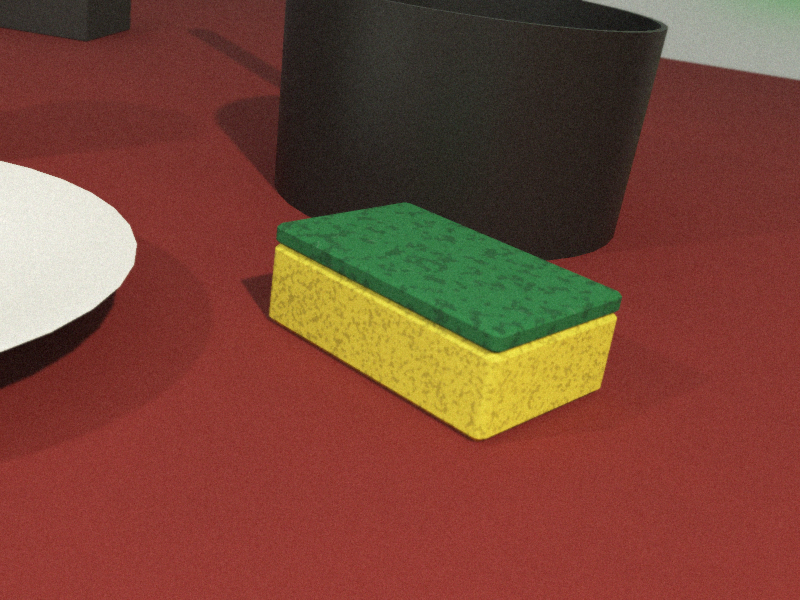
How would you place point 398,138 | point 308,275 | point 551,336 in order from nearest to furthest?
point 551,336 < point 308,275 < point 398,138

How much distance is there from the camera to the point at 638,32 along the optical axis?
39.2 cm

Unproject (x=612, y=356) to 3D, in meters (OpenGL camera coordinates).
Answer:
(0.072, -0.019, -0.333)

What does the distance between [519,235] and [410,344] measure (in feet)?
0.463

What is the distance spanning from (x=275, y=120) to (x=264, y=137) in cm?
4.3

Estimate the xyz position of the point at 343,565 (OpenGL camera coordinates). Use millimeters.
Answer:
(-12, -57, -212)

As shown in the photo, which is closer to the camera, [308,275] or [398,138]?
[308,275]

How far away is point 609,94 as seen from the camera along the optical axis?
0.395 metres

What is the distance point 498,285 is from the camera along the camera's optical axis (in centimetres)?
28.6

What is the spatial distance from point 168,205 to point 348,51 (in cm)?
9.9

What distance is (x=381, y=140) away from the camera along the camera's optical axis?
0.392m

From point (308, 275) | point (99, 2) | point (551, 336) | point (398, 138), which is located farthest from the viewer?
point (99, 2)

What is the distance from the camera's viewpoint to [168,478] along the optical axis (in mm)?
233

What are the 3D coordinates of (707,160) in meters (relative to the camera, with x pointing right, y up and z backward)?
(0.200, 0.091, -0.642)

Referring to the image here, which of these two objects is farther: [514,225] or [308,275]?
[514,225]

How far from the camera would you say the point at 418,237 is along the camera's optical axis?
315mm

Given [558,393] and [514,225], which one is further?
[514,225]

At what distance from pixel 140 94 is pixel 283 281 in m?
0.329

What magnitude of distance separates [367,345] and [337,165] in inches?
5.38

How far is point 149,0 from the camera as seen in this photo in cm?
97.4

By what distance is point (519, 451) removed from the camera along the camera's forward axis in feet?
0.874

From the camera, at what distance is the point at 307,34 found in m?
0.404

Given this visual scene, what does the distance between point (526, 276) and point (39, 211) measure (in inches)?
6.60
